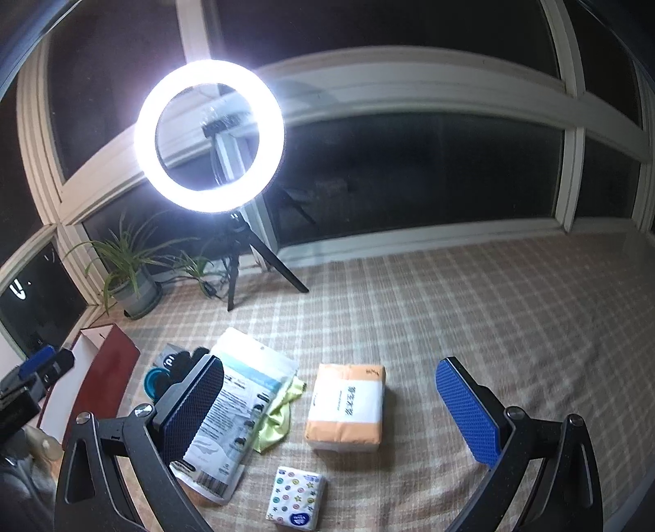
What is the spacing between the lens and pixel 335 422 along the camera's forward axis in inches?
9.88

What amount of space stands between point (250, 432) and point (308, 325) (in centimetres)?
21.5

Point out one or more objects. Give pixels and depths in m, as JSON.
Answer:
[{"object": "checked cloth", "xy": [450, 311], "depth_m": 0.399}, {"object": "orange tissue pack", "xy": [348, 409], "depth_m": 0.260}]

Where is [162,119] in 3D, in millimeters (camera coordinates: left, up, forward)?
(350, 346, 362)

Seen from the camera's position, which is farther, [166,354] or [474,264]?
[474,264]

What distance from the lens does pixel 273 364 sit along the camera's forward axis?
1.176 feet

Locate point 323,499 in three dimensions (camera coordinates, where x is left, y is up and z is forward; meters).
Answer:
(0.006, -0.247, 0.211)

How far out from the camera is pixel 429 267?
1.651ft

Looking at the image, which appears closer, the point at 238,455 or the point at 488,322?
the point at 238,455

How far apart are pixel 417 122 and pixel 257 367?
55.8cm

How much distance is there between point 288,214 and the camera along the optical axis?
58.1 cm

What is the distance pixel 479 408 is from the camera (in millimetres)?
67

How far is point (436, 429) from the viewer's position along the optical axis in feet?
0.83

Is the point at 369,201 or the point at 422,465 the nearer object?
the point at 422,465

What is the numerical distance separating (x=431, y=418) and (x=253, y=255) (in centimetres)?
54.7

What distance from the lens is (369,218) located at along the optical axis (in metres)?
0.58

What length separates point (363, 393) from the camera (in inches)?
10.76

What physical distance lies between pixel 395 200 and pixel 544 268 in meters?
0.40
